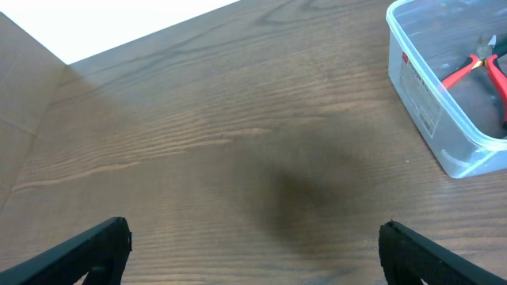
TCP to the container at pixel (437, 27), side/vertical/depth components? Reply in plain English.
To get to the container at pixel (437, 27): 0.215 m to the right, 0.063 m up and 0.259 m forward.
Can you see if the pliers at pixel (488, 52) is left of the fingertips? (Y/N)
N
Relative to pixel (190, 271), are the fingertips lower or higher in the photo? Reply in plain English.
In the photo, the fingertips appear higher than pixel (190, 271).
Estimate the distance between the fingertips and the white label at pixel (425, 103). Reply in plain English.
Around 0.236 m to the white label at pixel (425, 103).
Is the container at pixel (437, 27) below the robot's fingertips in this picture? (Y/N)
N.
